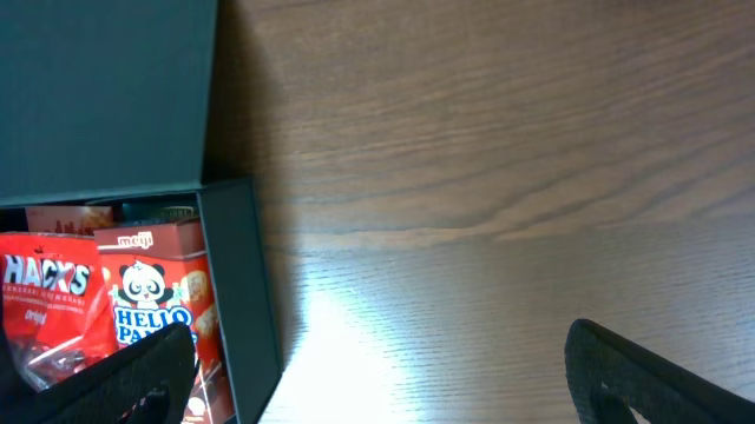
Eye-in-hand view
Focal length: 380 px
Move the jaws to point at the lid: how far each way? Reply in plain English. I'd say 18.7cm to the left and 5.4cm up.
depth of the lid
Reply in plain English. 26.4cm or so.
